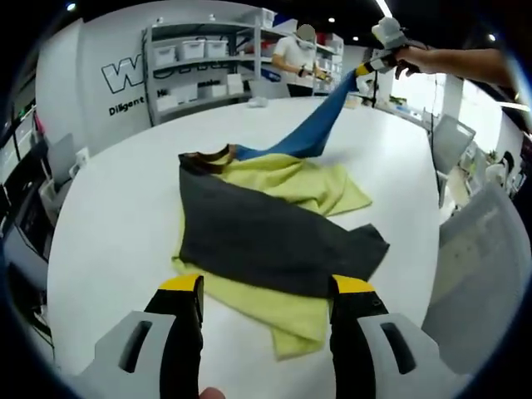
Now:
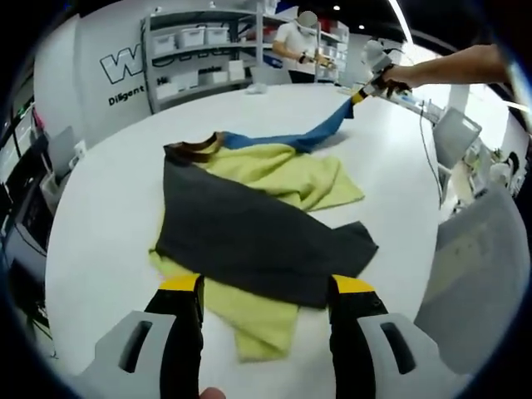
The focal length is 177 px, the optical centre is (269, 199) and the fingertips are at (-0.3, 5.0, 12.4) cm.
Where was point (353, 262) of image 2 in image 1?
[368, 260]
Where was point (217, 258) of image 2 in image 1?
[241, 263]
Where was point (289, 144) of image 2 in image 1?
[296, 155]
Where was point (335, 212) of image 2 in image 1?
[348, 216]
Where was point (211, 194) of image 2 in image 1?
[232, 202]
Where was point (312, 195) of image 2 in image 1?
[327, 202]
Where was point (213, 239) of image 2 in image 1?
[238, 244]
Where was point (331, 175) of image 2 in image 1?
[340, 184]
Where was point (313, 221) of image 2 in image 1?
[331, 224]
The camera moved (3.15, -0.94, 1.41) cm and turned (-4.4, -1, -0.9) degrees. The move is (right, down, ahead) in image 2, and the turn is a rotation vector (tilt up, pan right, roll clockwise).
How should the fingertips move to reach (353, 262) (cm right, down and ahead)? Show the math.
Match in image 1: (368, 260)
Lens distortion: too large to triangulate
Depth by eye ≈ 17.9 cm
Right of the camera ≈ 9.7 cm
Down from the camera ≈ 7.4 cm
Offset = (right, down, depth) − fingertips = (9.7, 7.4, 17.9) − (-0.3, 5.0, 12.4) = (10.0, 2.4, 5.5) cm
If I closed now, would that point be between the fingertips? no
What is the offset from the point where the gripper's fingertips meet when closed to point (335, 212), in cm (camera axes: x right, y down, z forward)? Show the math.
Match in image 1: (348, 216)
Lens distortion: too large to triangulate
Depth by eye ≈ 24.2 cm
Right of the camera ≈ 9.5 cm
Down from the camera ≈ 1.9 cm
Offset = (right, down, depth) − fingertips = (9.5, 1.9, 24.2) − (-0.3, 5.0, 12.4) = (9.8, -3.1, 11.8) cm
If I closed now, would that point be between the fingertips? no
